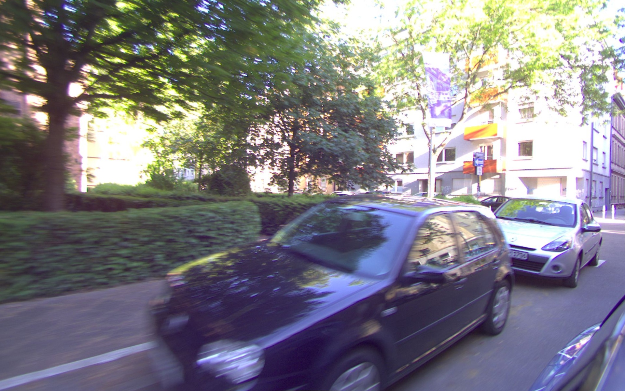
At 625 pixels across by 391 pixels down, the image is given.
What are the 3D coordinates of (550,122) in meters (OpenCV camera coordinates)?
(17.60, -4.83, 23.50)

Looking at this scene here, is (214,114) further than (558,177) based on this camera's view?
No

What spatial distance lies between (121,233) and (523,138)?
2836 centimetres

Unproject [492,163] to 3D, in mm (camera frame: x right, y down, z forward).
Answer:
(14450, -2141, 25412)

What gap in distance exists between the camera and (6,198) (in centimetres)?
860

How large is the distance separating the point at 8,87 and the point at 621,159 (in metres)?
50.3

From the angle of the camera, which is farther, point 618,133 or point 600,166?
point 618,133

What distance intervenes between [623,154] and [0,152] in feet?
171

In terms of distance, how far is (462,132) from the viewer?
93.0 ft

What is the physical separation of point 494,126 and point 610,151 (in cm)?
1585

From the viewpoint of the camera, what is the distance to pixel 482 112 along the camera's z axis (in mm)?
27135

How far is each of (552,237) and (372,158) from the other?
305 inches

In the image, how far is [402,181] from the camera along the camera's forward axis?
120 ft

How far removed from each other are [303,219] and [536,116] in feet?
76.6

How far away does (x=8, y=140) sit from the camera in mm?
7376

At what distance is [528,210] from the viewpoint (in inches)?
290

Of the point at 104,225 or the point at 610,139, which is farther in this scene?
the point at 610,139

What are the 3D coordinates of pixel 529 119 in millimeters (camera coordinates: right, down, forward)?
(16784, -5290, 24502)

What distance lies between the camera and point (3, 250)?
3636mm

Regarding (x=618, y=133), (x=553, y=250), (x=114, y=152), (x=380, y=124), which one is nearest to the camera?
(x=553, y=250)

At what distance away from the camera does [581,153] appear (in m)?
23.1

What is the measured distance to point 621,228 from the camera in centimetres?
1443

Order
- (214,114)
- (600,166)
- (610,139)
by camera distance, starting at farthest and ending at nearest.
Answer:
(610,139) → (600,166) → (214,114)
